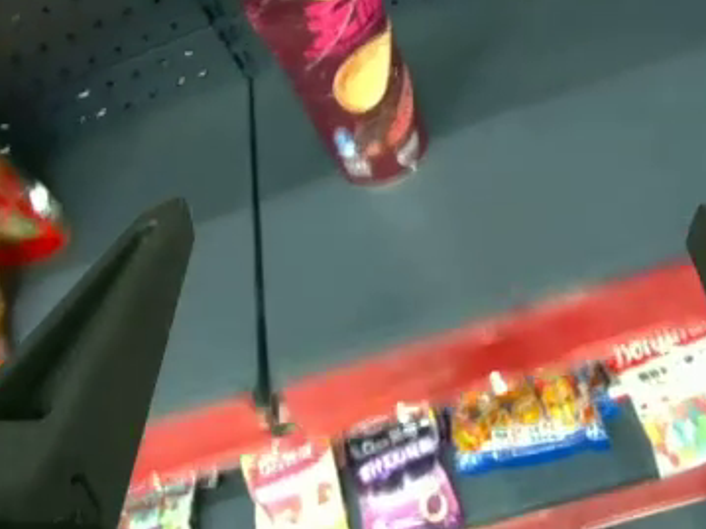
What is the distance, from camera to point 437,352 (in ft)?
1.11

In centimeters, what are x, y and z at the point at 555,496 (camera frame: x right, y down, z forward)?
(21.3, 24.3, 66.1)

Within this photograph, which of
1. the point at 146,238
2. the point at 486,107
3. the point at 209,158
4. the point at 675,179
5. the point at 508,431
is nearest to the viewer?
the point at 146,238

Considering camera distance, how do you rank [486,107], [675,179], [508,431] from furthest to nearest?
[508,431], [486,107], [675,179]

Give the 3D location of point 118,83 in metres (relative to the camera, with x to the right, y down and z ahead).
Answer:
(-0.195, -0.152, 0.549)

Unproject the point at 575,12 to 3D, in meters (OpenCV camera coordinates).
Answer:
(0.159, -0.180, 0.444)

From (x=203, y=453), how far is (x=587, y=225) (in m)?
0.26

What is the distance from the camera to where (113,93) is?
21.94 inches

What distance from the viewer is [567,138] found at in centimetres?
38.5

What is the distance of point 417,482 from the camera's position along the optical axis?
0.70 metres

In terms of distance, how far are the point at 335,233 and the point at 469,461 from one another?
388 millimetres

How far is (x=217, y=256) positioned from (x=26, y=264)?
18.0 cm

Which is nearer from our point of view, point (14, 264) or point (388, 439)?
point (14, 264)

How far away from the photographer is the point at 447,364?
348mm

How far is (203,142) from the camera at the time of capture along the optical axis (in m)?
0.52

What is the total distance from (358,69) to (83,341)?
11.00 inches

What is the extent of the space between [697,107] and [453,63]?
17.1 cm

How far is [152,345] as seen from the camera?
0.11m

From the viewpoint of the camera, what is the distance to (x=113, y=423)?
0.307ft

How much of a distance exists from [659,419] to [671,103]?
39.8 cm

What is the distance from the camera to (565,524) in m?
0.67

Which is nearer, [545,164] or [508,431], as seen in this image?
[545,164]

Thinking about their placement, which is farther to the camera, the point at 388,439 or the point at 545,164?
the point at 388,439
